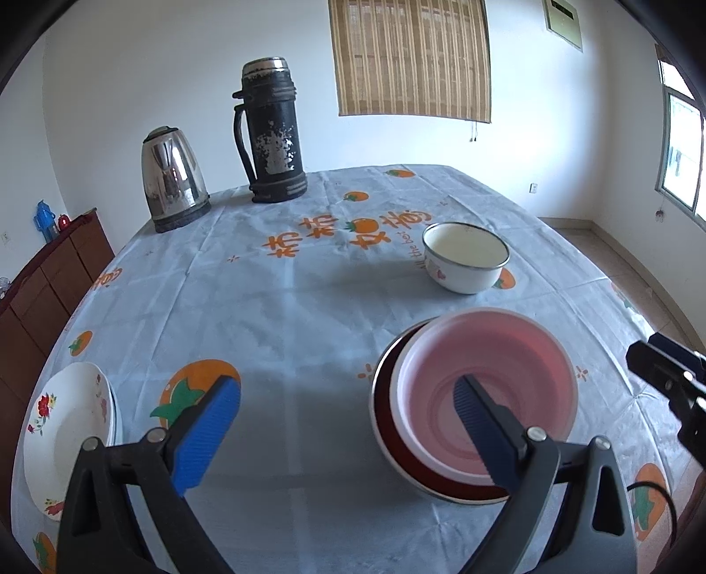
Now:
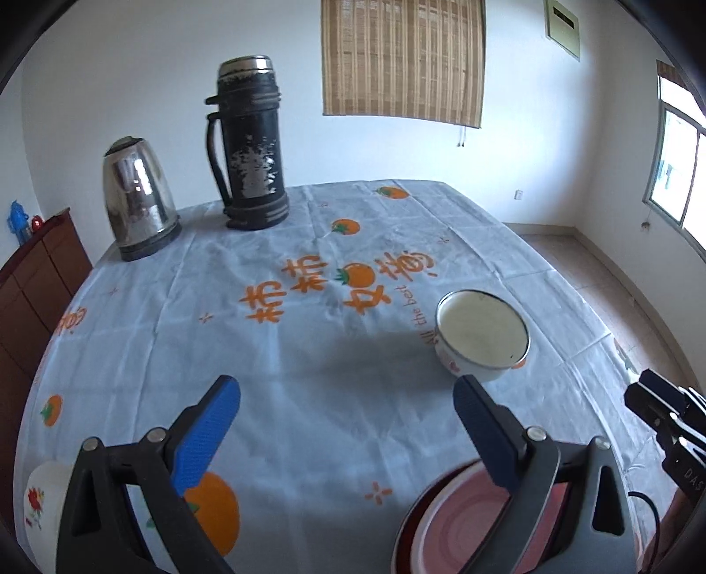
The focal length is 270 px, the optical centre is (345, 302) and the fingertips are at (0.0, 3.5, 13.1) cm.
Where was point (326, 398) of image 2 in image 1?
[330, 302]
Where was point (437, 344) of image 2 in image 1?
[425, 259]
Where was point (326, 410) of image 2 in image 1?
[329, 311]
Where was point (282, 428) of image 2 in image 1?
[290, 324]
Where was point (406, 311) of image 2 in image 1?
[404, 247]
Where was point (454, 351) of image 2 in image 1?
[438, 256]
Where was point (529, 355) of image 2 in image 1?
[518, 281]
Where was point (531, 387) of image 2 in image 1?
[521, 304]
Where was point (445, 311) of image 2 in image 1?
[433, 237]
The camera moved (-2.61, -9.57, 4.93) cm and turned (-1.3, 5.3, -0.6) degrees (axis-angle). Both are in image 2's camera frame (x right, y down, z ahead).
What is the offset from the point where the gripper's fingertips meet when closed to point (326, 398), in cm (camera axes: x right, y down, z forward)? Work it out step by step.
Match in image 1: (330, 302)
Lens distortion: small
With the camera's turn undone = (330, 302) rotated by (1.3, -5.3, 0.6) degrees = (305, 296)
Shift in y = 296 - 398 = -102 px
Pixels from centre = 296 - 302 = -6 px
Depth = (focal length * move down - pixels from centre * move ahead) / shift = (270 * (-9.57) - (-6) * 4.93) / (-102) = (-2583.9 - (-29.58)) / (-102) = -2554.32 / (-102) = 25.0 cm
Right of the camera ~ -1.8 cm
Down from the camera ~ 9.3 cm
From the fingertips = (right, down, depth) - fingertips = (-1.8, 9.3, 25.0) - (0.0, 3.5, 13.1) = (-1.8, 5.8, 11.9) cm
Between the fingers? no
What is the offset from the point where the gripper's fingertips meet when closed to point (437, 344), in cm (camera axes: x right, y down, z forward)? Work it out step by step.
Match in image 1: (425, 259)
Lens distortion: small
With the camera's turn undone = (425, 259) rotated by (1.3, -5.3, 0.6) degrees = (399, 254)
Shift in y = 254 - 344 = -90 px
Pixels from centre = 254 - 302 = -48 px
Depth = (focal length * move down - pixels from centre * move ahead) / shift = (270 * (-9.57) - (-48) * 4.93) / (-90) = (-2583.9 - (-236.64)) / (-90) = -2347.26 / (-90) = 26.1 cm
Right of the camera ~ 9.3 cm
Down from the camera ~ 4.3 cm
From the fingertips = (right, down, depth) - fingertips = (9.3, 4.3, 26.1) - (0.0, 3.5, 13.1) = (9.3, 0.8, 13.0) cm
Between the fingers? no
